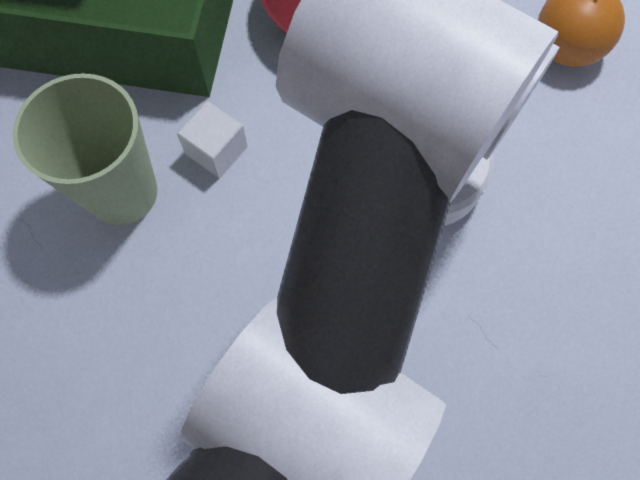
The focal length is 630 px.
Question: Need depth of the cube at pixel x=213, y=139 from the camera. (Unit: metres)
Answer: 0.462 m

Question: What's the 3D distance the cube at pixel x=213, y=139 to the cup at pixel x=86, y=143? (Unit: metres)
Answer: 0.091 m

Question: Along the viewing direction, how far away is the cup at pixel x=86, y=143? (Unit: metres)
Answer: 0.455 m

Question: Calculate the distance from the spot at x=140, y=95 to the spot at x=221, y=118. (Unit: metres)
Answer: 0.090 m

